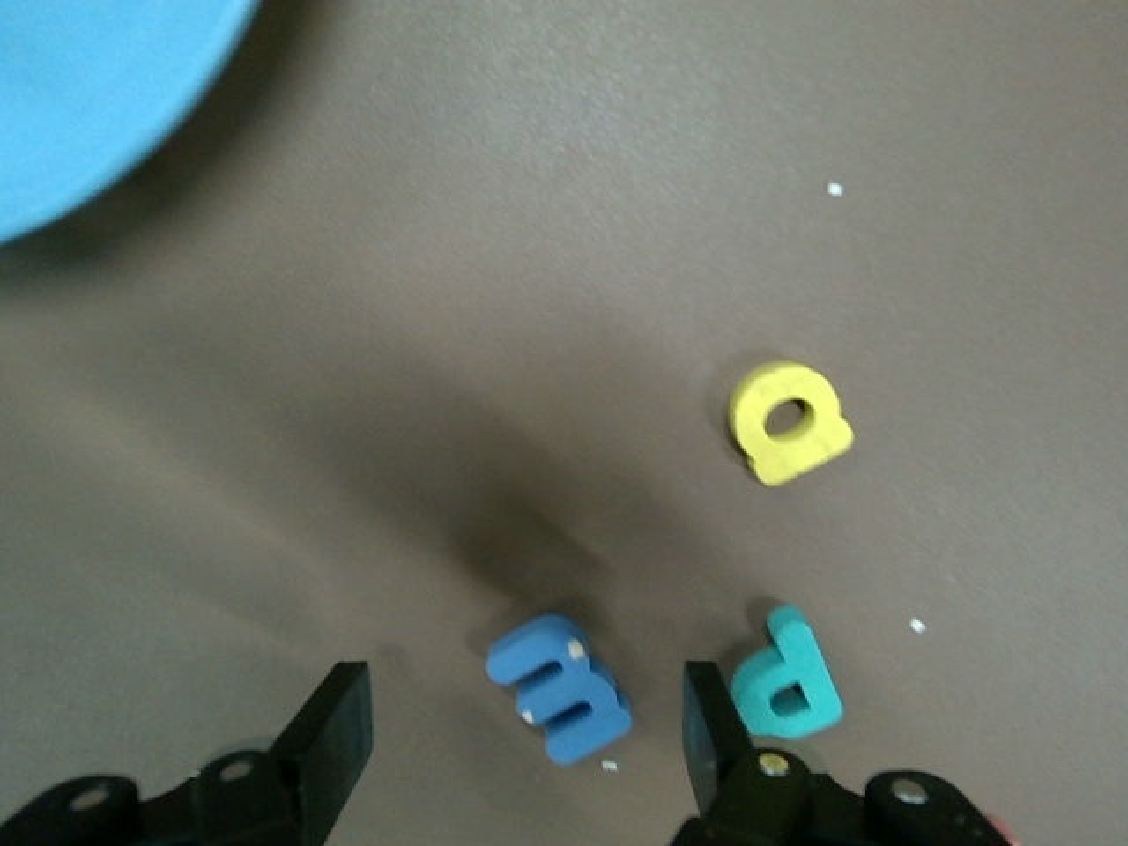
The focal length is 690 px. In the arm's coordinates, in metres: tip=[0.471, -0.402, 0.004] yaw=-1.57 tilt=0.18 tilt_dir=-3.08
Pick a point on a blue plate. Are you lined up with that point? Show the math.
Blue plate: pixel (99, 74)
Spot straight below the gripper: (527, 676)
Offset right in the image ≈ -0.078 m
Offset up in the image ≈ 0.136 m
Image right, in the arm's axes = (cos(yaw), sin(yaw)) = (cos(-1.57), sin(-1.57)) = (0.001, -1.000)
Image up, in the arm's axes = (-sin(yaw), cos(yaw)) = (1.000, 0.001)
Move = offset right × image right + offset up × image up = -0.078 × (0.001, -1.000) + 0.136 × (1.000, 0.001) = (0.136, 0.078) m
Goal = tip + move = (0.471, -0.402) + (0.136, 0.078) = (0.607, -0.324) m
Length of the move = √(0.136² + 0.078²) = 0.157 m
Lined up (within 0.02 m)? 0.157 ≥ 0.02, so no
